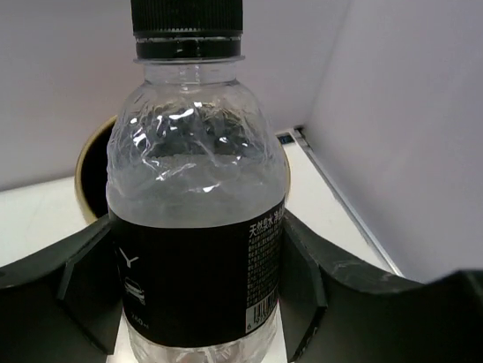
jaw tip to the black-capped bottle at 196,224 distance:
53 millimetres
